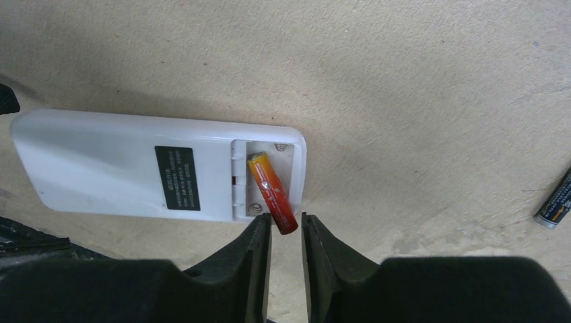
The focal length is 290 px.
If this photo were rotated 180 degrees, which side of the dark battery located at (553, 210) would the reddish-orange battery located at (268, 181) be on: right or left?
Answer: right
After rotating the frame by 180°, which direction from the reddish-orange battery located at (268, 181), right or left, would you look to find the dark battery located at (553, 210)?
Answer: left
